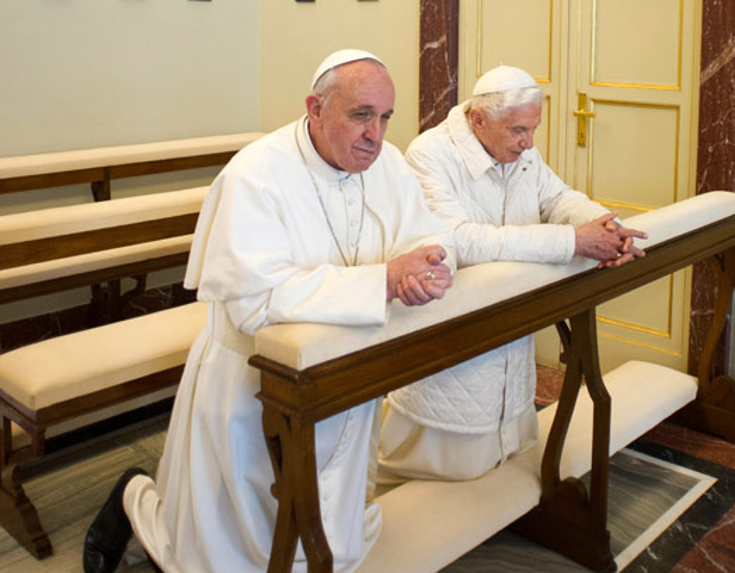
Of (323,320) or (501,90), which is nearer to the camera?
(323,320)

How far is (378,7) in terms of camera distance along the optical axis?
19.3 feet

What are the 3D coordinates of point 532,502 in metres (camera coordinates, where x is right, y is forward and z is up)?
(0.56, 3.50, -0.73)

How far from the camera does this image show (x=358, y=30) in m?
6.02

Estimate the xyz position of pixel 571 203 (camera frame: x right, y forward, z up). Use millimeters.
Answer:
(764, 3828, 310)

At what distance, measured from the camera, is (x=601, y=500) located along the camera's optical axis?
3459 mm

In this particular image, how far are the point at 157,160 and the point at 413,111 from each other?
4.90 ft

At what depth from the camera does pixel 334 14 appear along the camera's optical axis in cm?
612

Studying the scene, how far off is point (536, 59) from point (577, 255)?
2.10 meters

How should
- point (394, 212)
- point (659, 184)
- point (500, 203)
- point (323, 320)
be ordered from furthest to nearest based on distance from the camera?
point (659, 184) > point (500, 203) > point (394, 212) > point (323, 320)

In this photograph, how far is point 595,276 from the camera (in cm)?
337

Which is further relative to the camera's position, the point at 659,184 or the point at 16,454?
the point at 659,184

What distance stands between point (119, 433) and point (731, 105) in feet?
10.0

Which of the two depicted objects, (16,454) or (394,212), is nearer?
(394,212)

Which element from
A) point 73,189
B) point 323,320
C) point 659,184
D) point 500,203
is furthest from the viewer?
point 73,189

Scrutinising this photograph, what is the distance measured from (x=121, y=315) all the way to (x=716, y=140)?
133 inches

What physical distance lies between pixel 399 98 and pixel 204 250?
10.3ft

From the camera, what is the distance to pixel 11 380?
3.62m

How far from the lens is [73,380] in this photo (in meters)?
3.60

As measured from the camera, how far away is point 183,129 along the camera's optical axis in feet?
21.1

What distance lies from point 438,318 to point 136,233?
1.87 m

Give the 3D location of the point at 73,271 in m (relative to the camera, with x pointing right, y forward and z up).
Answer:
(-1.45, 5.10, 0.08)

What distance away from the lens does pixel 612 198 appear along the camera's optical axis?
495cm
